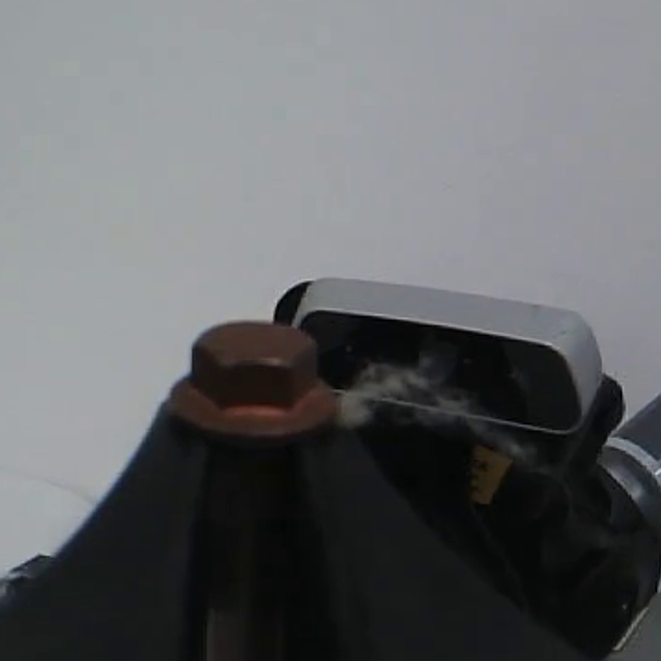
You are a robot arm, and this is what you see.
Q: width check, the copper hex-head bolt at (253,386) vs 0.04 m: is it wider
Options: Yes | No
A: No
